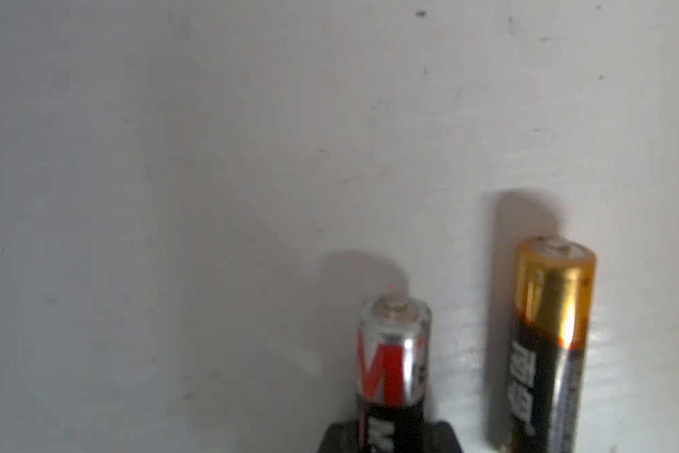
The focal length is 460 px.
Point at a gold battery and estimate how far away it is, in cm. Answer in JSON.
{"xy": [547, 382], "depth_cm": 8.3}
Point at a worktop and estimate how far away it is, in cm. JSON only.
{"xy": [98, 134], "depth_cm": 7.7}
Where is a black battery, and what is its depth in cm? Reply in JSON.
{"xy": [392, 368], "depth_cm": 7.8}
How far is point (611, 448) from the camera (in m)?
0.10
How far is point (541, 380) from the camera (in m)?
0.08
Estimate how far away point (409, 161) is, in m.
0.08
